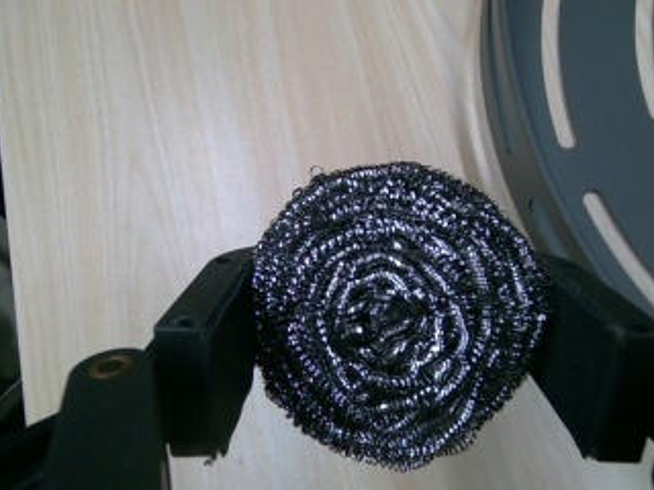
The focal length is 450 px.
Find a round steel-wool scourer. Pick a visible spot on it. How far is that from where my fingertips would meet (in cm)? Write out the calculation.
Where the fingertips would meet: pixel (379, 270), depth ≈ 11.2 cm
Round steel-wool scourer: pixel (401, 284), depth ≈ 6.7 cm
Forward = object depth - fingertip depth = 6.7 - 11.2 = -4.5 cm
Right of the fingertips ≈ 0.0 cm
Down from the fingertips ≈ 0.0 cm
Total distance = sqrt(forward^2 + right^2 + down^2) = sqrt((-4.5)^2 + 0.0^2 + 0.0^2) = 4.5 cm
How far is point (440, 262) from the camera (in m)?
0.07
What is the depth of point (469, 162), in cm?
19.6
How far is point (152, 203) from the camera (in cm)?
21.1
